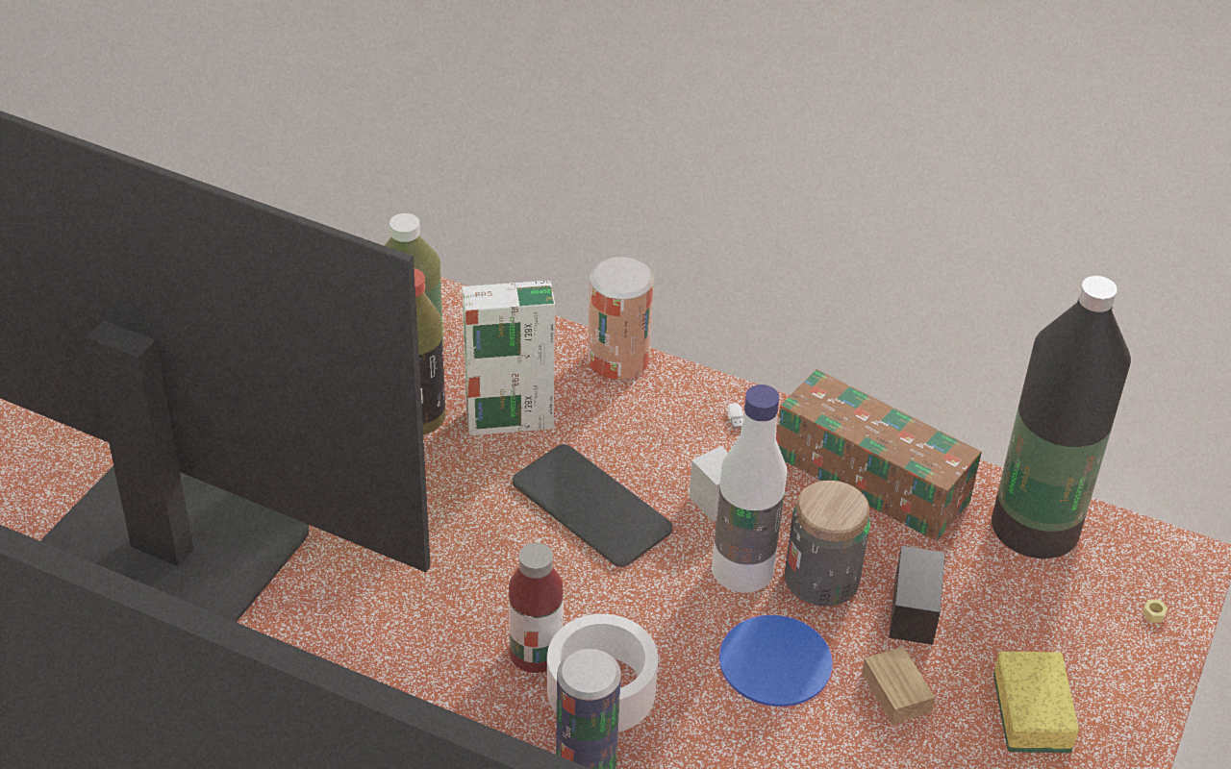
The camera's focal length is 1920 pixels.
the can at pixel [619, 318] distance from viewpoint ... 2.0m
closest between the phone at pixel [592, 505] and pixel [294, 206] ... The phone at pixel [592, 505]
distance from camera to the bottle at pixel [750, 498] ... 1.7m
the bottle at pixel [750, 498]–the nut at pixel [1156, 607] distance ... 0.4m
